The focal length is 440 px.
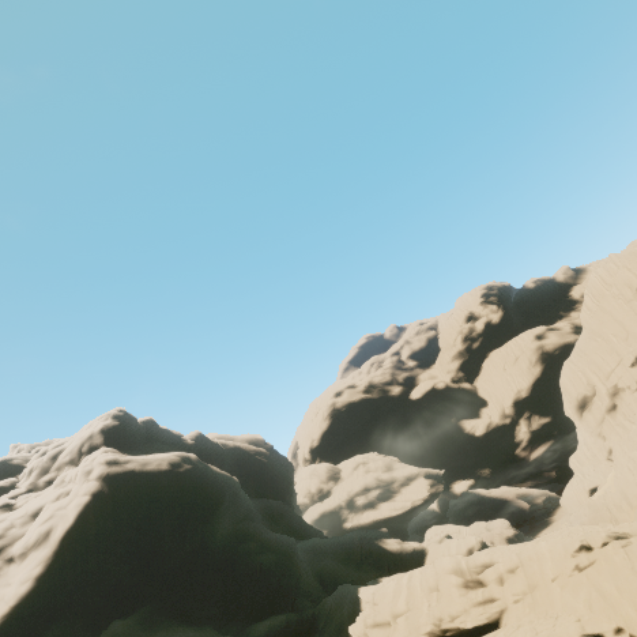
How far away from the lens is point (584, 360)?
6895 centimetres

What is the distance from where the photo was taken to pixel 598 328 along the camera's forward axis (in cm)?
7059

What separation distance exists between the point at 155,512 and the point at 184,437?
25.6m

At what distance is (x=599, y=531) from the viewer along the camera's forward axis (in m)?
18.4

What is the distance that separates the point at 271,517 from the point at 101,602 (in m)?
23.7

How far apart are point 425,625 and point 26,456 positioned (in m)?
54.5

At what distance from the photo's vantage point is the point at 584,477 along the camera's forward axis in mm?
62790

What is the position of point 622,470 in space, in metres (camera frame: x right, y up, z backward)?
(42.38, -21.21, -54.83)

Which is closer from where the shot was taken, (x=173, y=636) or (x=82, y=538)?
(x=173, y=636)

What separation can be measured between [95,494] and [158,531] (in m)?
6.13

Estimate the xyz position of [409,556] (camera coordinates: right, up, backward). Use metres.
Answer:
(9.80, -25.72, -43.87)

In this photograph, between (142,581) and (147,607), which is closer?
(147,607)

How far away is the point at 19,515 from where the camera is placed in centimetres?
3810

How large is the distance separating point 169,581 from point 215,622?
16.6 ft

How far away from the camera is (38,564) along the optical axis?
3048 cm

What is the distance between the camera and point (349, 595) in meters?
28.2

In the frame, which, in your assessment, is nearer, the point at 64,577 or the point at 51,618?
the point at 51,618

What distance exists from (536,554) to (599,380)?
56282mm

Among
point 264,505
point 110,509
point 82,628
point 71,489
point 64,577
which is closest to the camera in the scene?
point 82,628

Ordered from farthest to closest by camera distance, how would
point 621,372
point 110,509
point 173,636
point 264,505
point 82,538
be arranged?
1. point 621,372
2. point 264,505
3. point 110,509
4. point 82,538
5. point 173,636

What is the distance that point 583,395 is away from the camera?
69141 mm

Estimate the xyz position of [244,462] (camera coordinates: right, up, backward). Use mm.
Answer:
(-10464, -21068, -62556)

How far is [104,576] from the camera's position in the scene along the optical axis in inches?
1257
